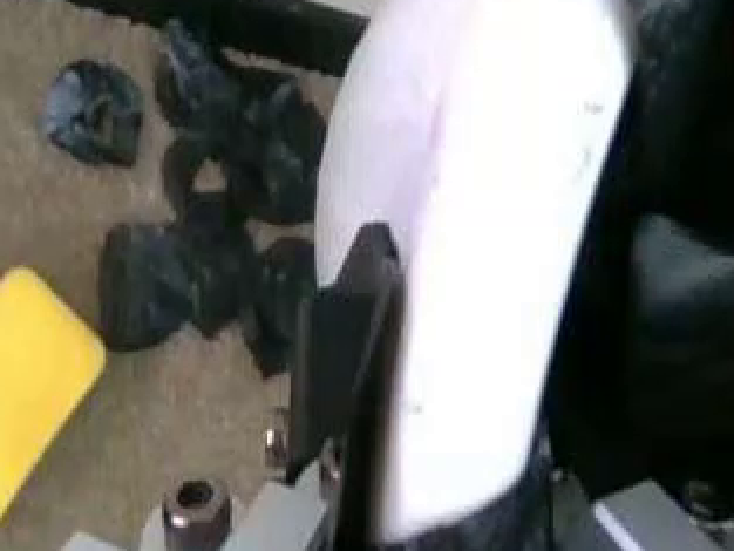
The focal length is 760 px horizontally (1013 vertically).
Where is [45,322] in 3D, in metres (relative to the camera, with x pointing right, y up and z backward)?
(-0.181, -0.020, -0.418)

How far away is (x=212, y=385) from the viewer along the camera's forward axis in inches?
18.69

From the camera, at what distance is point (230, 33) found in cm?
51.9

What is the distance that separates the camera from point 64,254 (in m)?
0.455

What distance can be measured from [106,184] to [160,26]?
93 millimetres

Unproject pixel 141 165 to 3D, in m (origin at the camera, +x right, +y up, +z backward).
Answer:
(-0.147, 0.054, -0.487)

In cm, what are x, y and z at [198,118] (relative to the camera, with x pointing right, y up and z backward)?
(-11.5, 8.0, -50.8)

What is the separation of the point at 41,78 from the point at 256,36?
5.67 inches

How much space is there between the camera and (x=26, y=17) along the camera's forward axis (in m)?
0.476

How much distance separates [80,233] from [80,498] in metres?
0.121

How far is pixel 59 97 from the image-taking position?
47.4 centimetres

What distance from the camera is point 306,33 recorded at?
0.526 m

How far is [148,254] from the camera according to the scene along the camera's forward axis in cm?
47.3

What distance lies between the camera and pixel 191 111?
0.507m

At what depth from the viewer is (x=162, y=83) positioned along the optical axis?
50.4 cm

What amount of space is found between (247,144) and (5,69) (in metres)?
0.158
